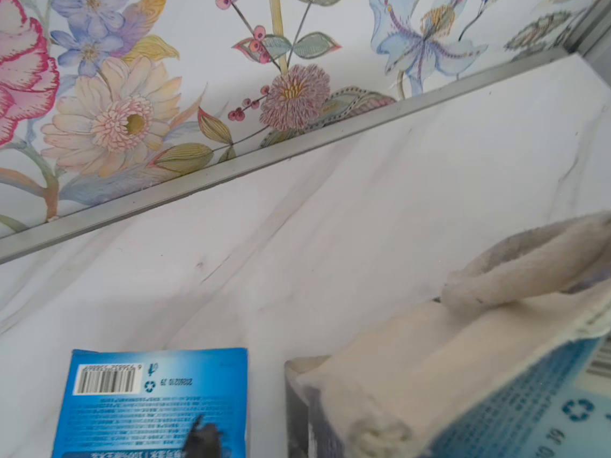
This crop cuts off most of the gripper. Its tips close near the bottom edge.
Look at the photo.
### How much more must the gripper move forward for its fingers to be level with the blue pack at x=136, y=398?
118 millimetres along the approach axis.

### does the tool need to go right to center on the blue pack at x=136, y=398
nope

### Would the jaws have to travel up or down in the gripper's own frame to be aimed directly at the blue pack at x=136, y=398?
The gripper should go down.

